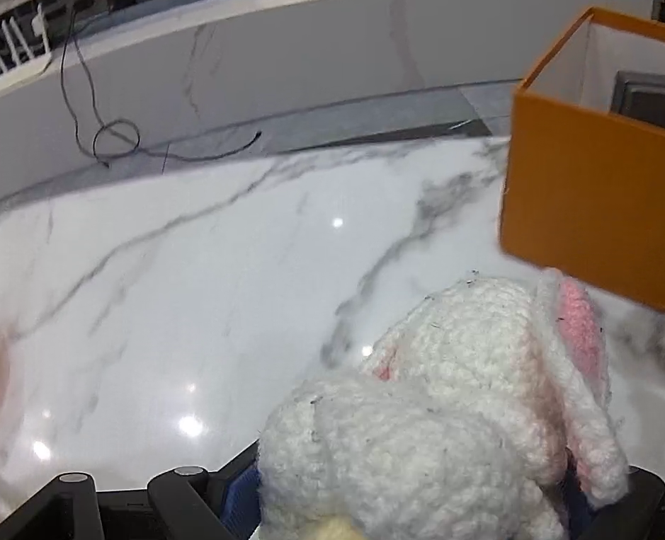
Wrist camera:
larger camera distance the spot at pixel x=583, y=413 or the spot at pixel x=256, y=245: the spot at pixel x=256, y=245
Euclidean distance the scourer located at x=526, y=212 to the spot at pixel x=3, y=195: scourer not found
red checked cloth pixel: no red checked cloth in view
line length the spot at pixel x=115, y=399 to the crocheted white bunny located at x=442, y=428: 27.2 centimetres
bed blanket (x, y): not in view
distance from camera to the marble table located at x=159, y=285: 36.4 centimetres
